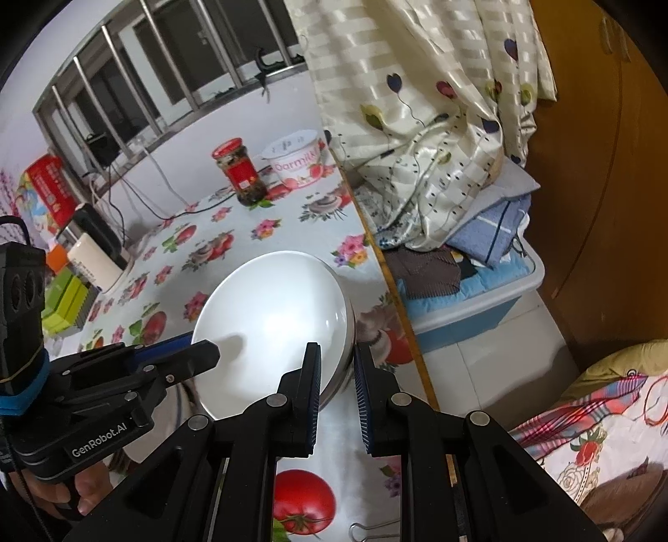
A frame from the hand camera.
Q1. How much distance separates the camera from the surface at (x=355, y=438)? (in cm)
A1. 18.7

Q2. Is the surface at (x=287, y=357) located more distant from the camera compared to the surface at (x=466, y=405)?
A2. Nope.

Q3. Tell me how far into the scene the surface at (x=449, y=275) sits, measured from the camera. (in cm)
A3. 57.4

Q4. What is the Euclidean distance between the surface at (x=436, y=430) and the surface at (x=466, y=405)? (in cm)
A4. 86.7

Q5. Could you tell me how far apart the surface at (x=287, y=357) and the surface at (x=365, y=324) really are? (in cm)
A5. 10.5

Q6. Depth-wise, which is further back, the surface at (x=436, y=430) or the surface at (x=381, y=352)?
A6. surface at (x=381, y=352)

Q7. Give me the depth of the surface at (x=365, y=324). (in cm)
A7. 25.0

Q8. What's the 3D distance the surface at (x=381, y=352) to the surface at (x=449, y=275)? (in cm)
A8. 42.7

